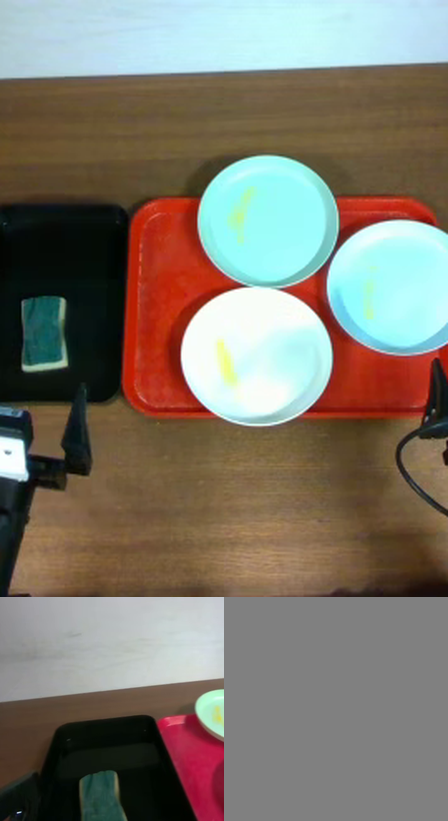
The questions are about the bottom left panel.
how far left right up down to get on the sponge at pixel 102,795 0.049 metres left / 0.140 metres down
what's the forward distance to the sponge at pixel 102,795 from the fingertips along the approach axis 0.112 metres
